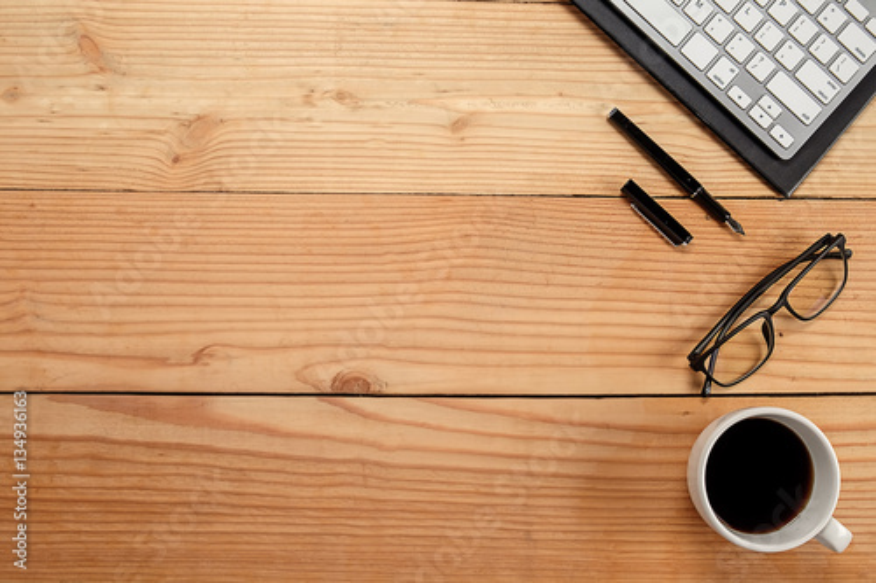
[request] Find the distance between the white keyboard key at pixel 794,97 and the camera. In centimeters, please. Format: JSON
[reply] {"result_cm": 78}
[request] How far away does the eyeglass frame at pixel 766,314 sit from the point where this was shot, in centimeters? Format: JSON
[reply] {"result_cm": 78}
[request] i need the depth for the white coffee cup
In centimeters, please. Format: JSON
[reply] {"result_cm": 75}
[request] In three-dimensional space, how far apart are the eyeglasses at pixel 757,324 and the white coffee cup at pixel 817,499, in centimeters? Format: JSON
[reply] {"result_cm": 12}
